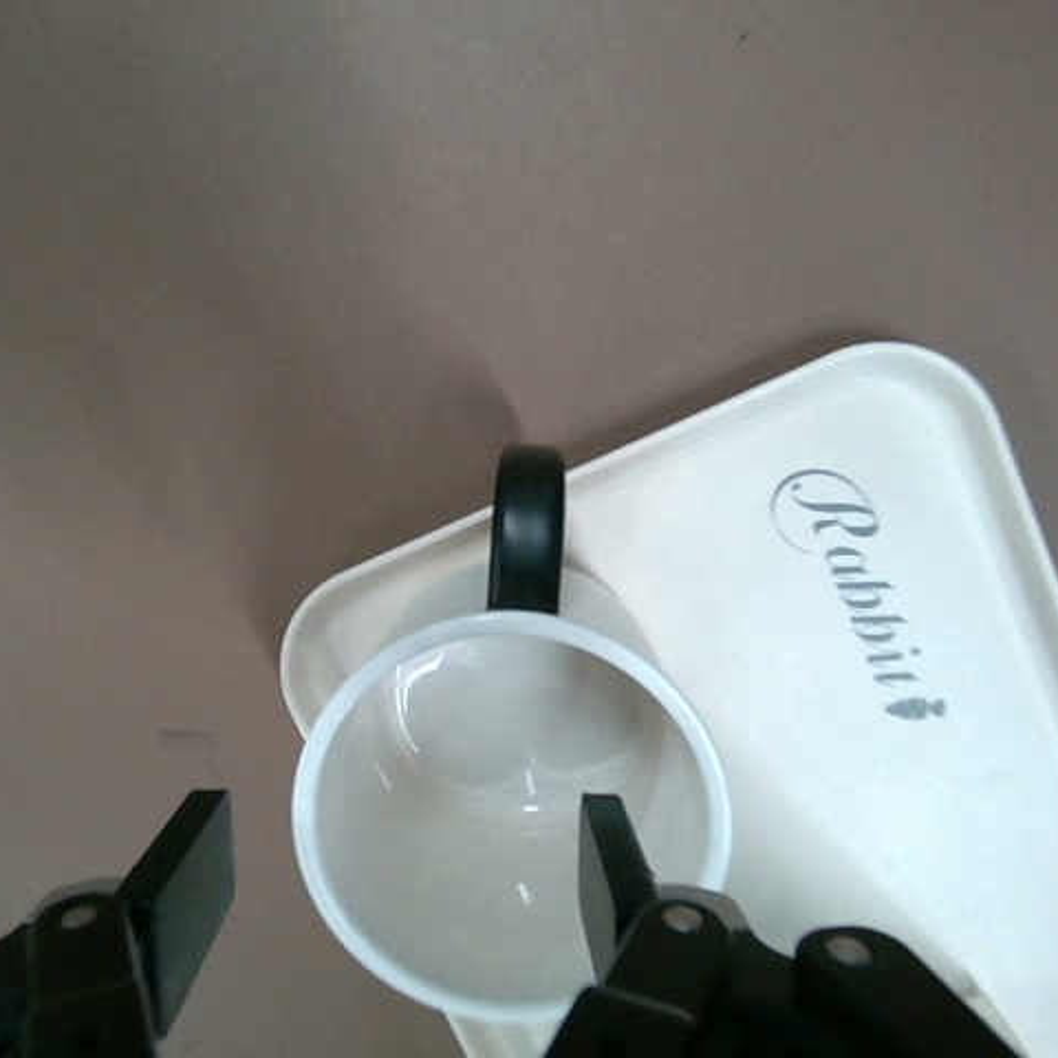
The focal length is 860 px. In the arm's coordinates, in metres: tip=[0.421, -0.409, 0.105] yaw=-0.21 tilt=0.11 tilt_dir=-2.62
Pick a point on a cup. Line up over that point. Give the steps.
Cup: pixel (457, 750)
Where the gripper would land: (449, 686)
Offset right in the picture ≈ 0.002 m
Offset up in the picture ≈ -0.022 m
Picture right, in the arm's axes = (cos(yaw), sin(yaw)) = (cos(-0.21), sin(-0.21)) = (0.978, -0.208)
Picture up, in the arm's axes = (-sin(yaw), cos(yaw)) = (0.208, 0.978)
Move = offset right × picture right + offset up × picture up = 0.002 × (0.978, -0.208) + (-0.022) × (0.208, 0.978) = (-0.003, -0.022) m
New position = tip + move = (0.421, -0.409) + (-0.003, -0.022) = (0.418, -0.431) m
Length of the move = √((-0.003)² + (-0.022)²) = 0.022 m
Lined up before moving (within 0.02 m)? 0.022 ≥ 0.02, so no
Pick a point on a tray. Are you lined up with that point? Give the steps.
Tray: pixel (825, 552)
Where the gripper would land: (449, 686)
Offset right in the picture ≈ 0.112 m
Offset up in the picture ≈ 0.040 m
Picture right, in the arm's axes = (cos(yaw), sin(yaw)) = (cos(-0.21), sin(-0.21)) = (0.978, -0.208)
Picture up, in the arm's axes = (-sin(yaw), cos(yaw)) = (0.208, 0.978)
Move = offset right × picture right + offset up × picture up = 0.112 × (0.978, -0.208) + 0.040 × (0.208, 0.978) = (0.118, 0.016) m
New position = tip + move = (0.421, -0.409) + (0.118, 0.016) = (0.539, -0.393) m
Length of the move = √(0.118² + 0.016²) = 0.119 m
Lined up (within 0.02 m)? 0.119 ≥ 0.02, so no
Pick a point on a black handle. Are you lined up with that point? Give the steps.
Black handle: pixel (525, 552)
Where the gripper would land: (449, 686)
Offset right in the picture ≈ 0.023 m
Offset up in the picture ≈ 0.054 m
Picture right, in the arm's axes = (cos(yaw), sin(yaw)) = (cos(-0.21), sin(-0.21)) = (0.978, -0.208)
Picture up, in the arm's axes = (-sin(yaw), cos(yaw)) = (0.208, 0.978)
Move = offset right × picture right + offset up × picture up = 0.023 × (0.978, -0.208) + 0.054 × (0.208, 0.978) = (0.034, 0.048) m
New position = tip + move = (0.421, -0.409) + (0.034, 0.048) = (0.455, -0.361) m
Length of the move = √(0.034² + 0.048²) = 0.059 m
Lined up (within 0.02 m)? 0.059 ≥ 0.02, so no
